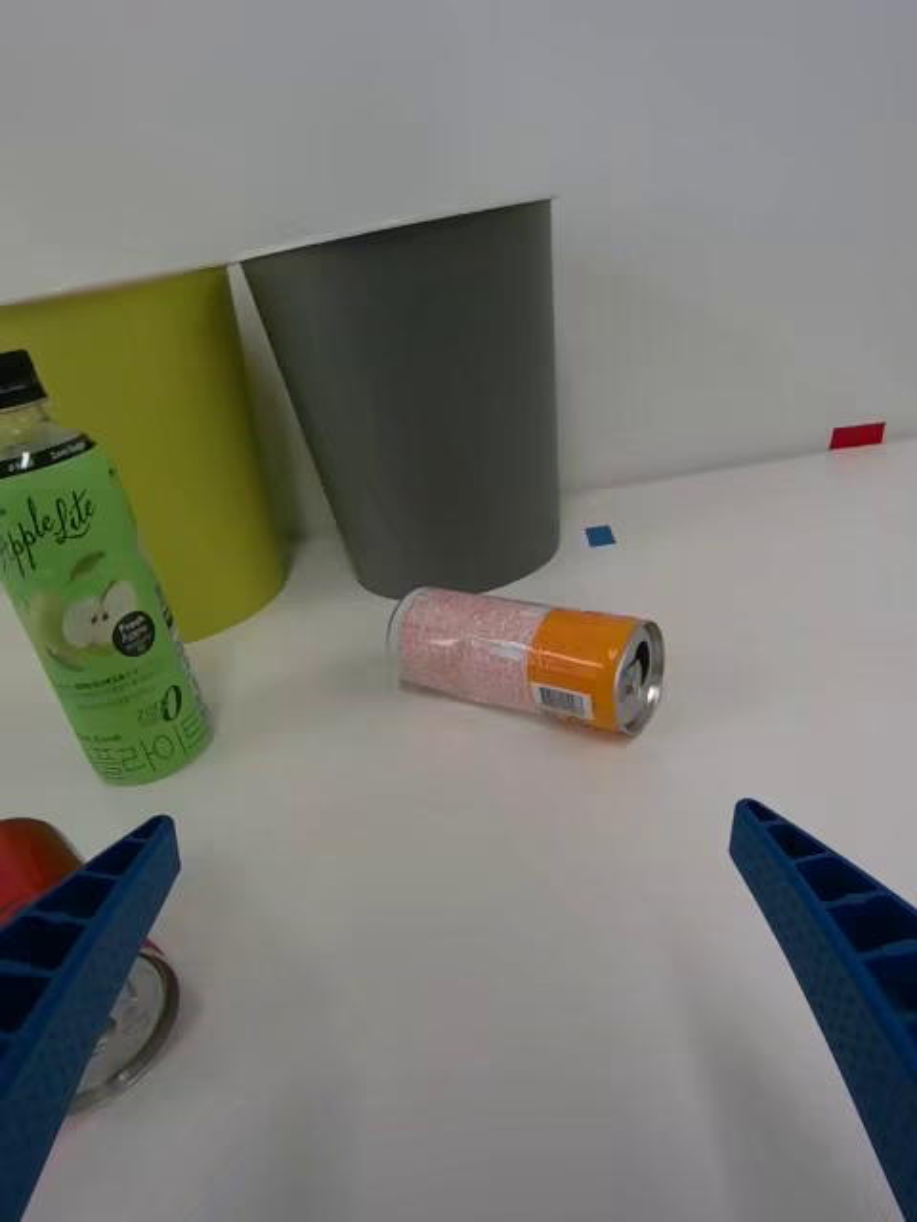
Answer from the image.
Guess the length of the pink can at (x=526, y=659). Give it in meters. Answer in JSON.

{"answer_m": 0.140}

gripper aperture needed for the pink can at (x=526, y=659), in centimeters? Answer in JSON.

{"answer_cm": 5.2}

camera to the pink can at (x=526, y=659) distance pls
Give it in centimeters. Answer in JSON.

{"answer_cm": 34.8}

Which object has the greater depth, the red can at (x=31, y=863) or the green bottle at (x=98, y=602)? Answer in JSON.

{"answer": "green bottle"}

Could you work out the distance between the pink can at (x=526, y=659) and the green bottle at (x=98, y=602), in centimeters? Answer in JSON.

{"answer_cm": 19.5}

